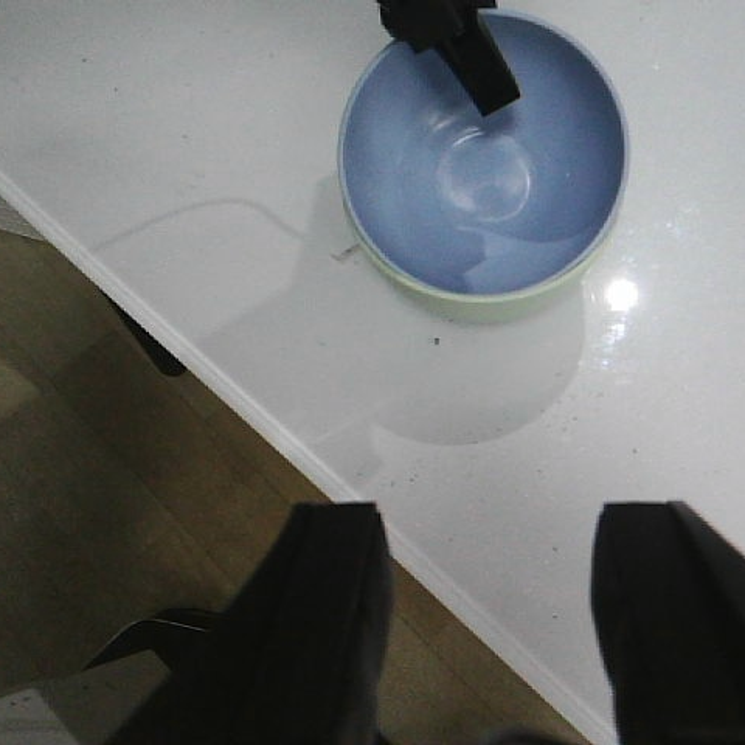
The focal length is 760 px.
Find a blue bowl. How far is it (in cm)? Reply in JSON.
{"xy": [475, 208], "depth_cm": 40.5}
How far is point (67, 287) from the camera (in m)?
1.253
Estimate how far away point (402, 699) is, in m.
0.958
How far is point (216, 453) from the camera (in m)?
1.122
